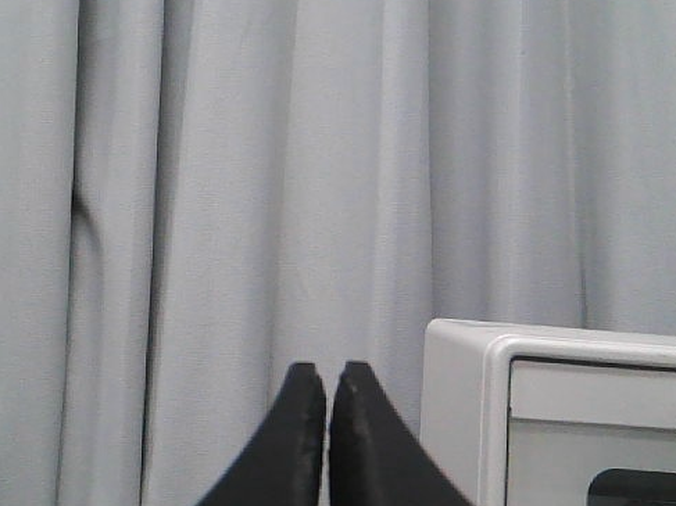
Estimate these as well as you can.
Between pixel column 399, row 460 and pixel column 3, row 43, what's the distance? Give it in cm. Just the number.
67.5

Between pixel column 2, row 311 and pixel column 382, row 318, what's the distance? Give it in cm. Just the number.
33.9

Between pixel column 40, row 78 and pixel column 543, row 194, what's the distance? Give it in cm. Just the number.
47.8

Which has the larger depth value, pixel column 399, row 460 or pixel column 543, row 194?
pixel column 543, row 194

